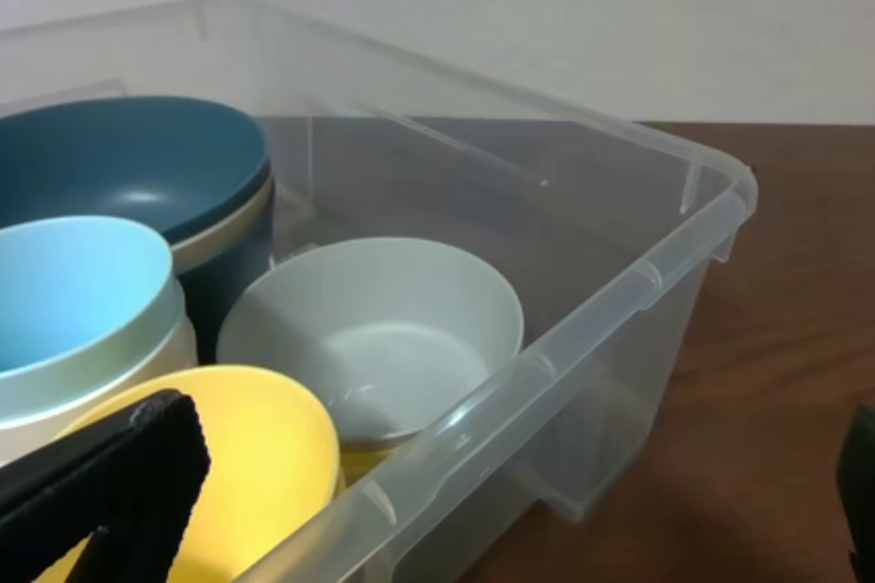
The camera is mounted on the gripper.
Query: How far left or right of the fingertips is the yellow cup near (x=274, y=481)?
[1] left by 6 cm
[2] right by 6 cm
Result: 1
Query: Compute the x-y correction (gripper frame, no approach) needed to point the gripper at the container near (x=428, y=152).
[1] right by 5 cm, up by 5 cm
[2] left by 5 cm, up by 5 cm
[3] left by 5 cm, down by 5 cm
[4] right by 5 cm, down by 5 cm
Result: 3
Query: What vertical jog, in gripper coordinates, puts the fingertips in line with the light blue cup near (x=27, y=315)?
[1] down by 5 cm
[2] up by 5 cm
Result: 1
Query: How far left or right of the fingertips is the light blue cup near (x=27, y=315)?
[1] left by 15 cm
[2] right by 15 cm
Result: 1
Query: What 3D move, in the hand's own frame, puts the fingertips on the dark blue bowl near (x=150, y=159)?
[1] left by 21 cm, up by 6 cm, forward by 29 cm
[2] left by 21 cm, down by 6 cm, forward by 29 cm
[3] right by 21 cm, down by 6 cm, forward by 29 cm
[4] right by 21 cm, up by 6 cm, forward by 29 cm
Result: 2
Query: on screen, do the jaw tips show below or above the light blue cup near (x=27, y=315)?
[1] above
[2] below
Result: 2
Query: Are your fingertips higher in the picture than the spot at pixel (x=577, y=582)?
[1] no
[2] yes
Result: 2
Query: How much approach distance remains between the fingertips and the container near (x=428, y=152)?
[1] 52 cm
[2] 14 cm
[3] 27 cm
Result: 3
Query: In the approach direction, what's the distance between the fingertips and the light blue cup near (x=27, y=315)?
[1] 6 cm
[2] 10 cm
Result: 2
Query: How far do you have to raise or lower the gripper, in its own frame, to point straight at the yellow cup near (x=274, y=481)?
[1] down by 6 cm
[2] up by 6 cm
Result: 1
